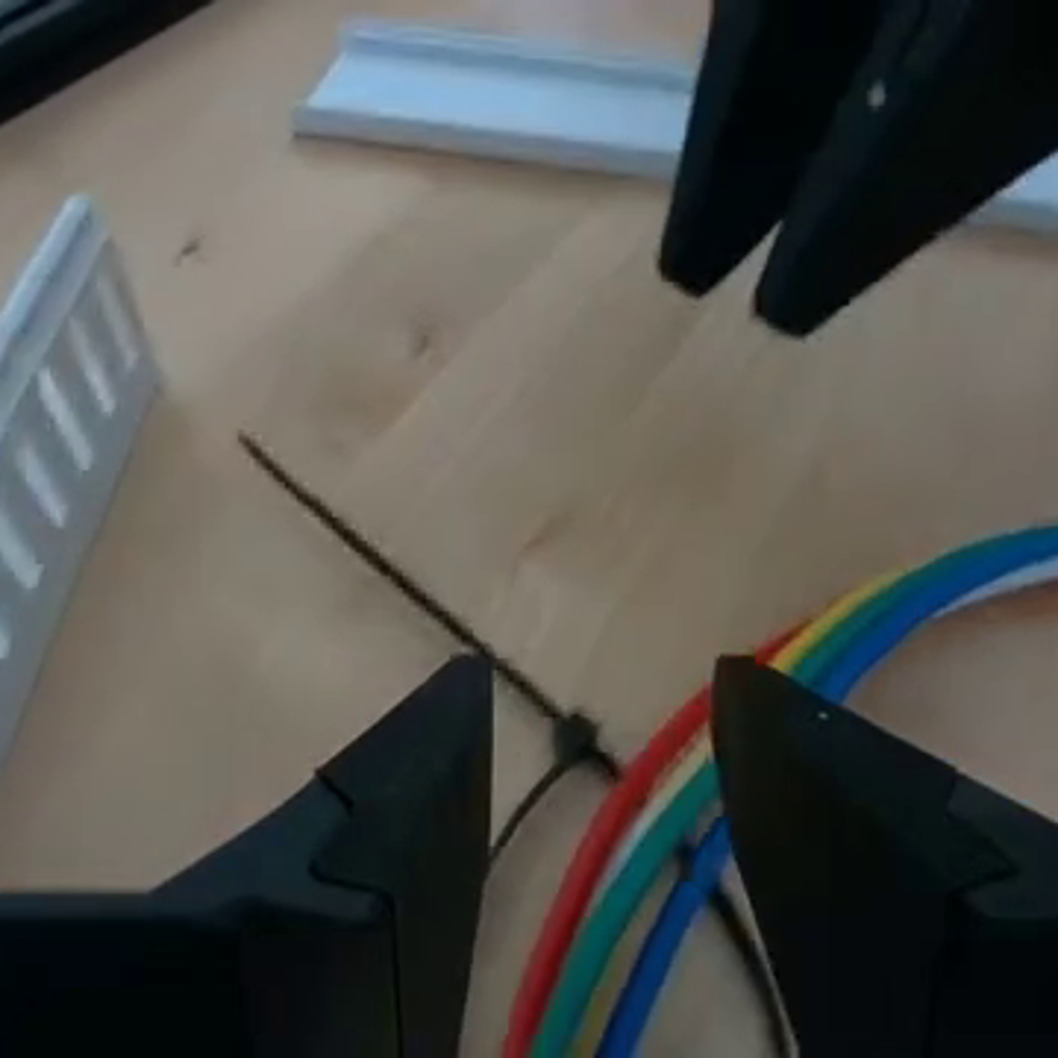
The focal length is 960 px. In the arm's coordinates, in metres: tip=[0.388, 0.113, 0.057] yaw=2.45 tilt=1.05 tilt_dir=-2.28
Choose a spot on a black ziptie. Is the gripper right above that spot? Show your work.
Black ziptie: at (565, 733)
Going straight down, the gripper lands at: (582, 865)
Gap right in the picture ≈ -0.002 m
Gap up in the picture ≈ 0.023 m
Picture right, in the arm's axes = (cos(yaw), sin(yaw)) = (cos(2.45), sin(2.45)) = (-0.770, 0.638)
Picture up, in the arm's axes = (-sin(yaw), cos(yaw)) = (-0.638, -0.770)
Move = gap right × picture right + gap up × picture up = -0.002 × (-0.770, 0.638) + 0.023 × (-0.638, -0.770) = (-0.013, -0.019) m
Goal = tip + move = (0.388, 0.113) + (-0.013, -0.019) = (0.375, 0.094) m
Length of the move = √((-0.013)² + (-0.019)²) = 0.023 m
Lined up (within 0.02 m)? 0.023 ≥ 0.02, so no
